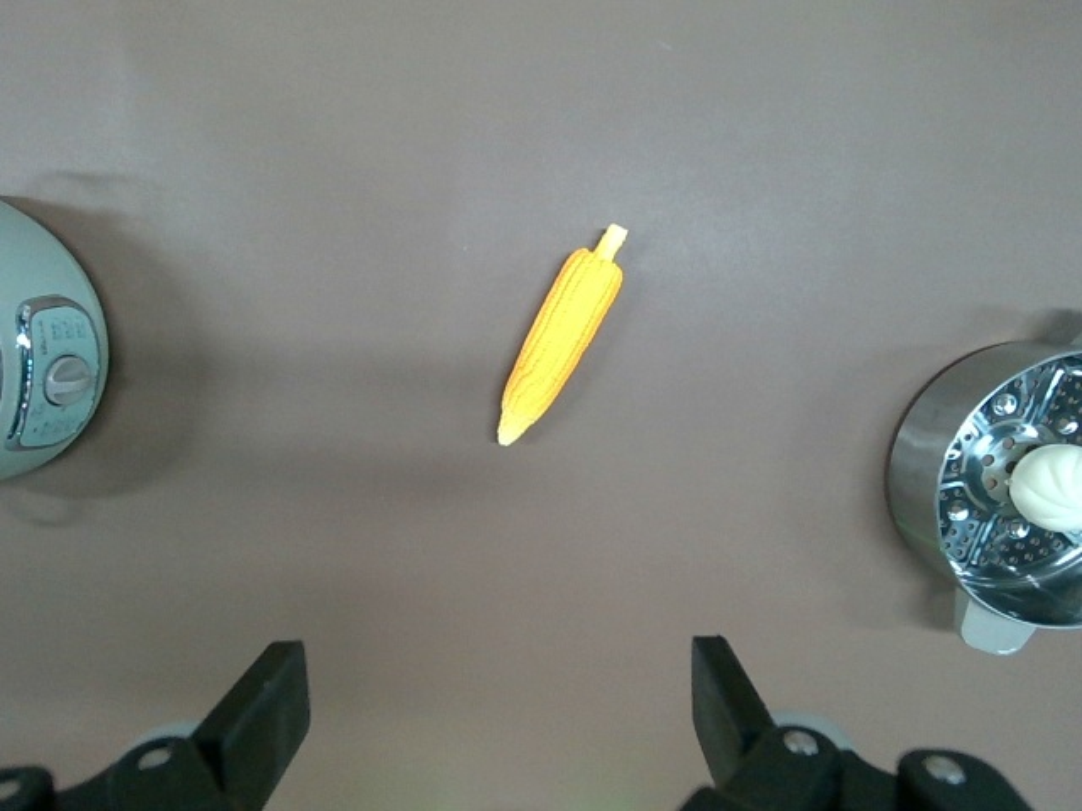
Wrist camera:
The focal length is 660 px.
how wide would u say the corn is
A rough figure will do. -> about 5cm
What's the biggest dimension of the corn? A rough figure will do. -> about 21cm
